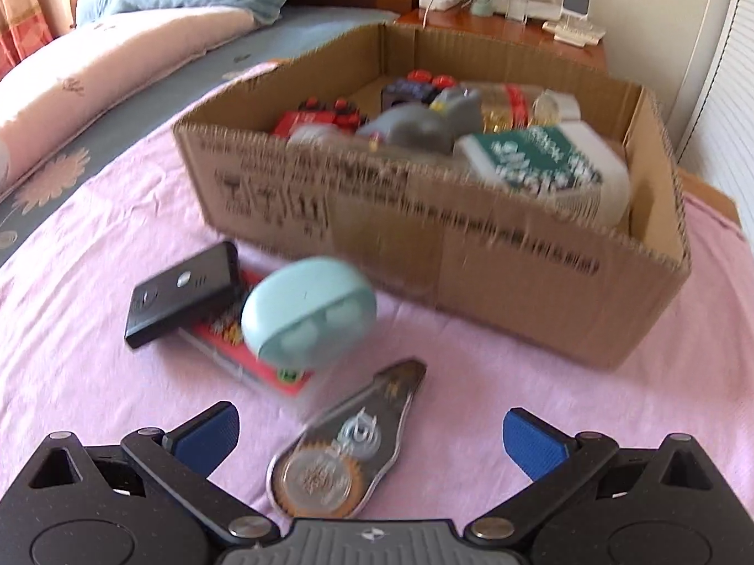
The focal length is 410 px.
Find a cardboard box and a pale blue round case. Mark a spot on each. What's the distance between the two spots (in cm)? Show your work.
Cardboard box: at (470, 249), depth ~ 16.0 cm
Pale blue round case: at (311, 311), depth ~ 16.5 cm
Gap in the image plane ~ 6.9 cm
Depth gap = 16.5 - 16.0 = 0.5 cm
Distance = sqrt(gap in the image plane**2 + depth gap**2) = sqrt(6.9**2 + 0.5**2) = 6.9 cm
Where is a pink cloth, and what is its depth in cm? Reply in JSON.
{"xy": [38, 358], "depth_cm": 18.7}
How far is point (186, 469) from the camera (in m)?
0.071
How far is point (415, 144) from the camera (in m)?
0.199
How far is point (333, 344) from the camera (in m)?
0.165
